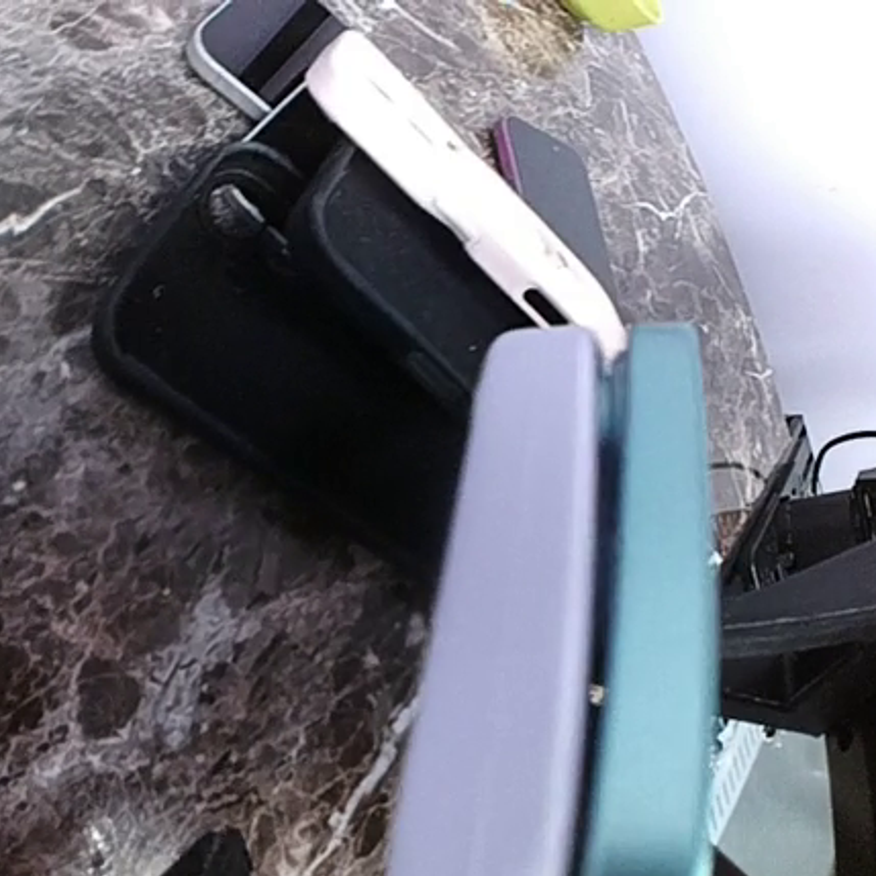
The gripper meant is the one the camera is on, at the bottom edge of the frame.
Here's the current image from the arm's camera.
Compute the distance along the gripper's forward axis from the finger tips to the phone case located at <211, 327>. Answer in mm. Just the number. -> 103
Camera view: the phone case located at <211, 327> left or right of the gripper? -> left
